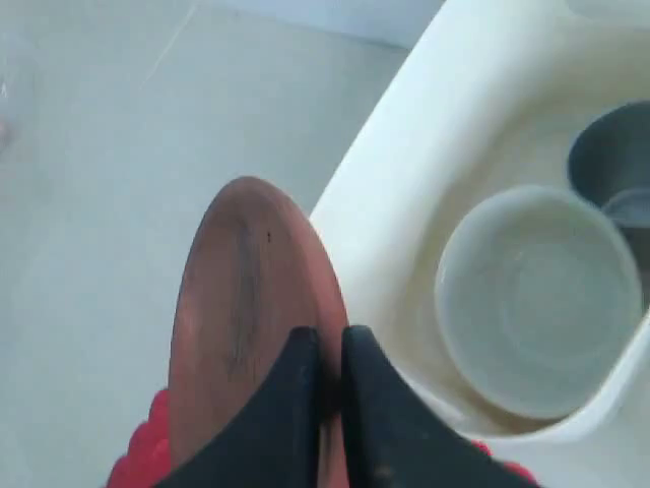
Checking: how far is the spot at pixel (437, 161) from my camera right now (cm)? 37.1 centimeters
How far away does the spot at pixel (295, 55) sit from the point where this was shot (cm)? 62.3 centimeters
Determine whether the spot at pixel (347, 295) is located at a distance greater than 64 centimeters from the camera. no
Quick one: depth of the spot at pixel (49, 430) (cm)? 59.7 centimeters
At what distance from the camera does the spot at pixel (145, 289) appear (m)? 0.605 meters
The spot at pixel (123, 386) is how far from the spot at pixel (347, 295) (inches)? 13.6 inches
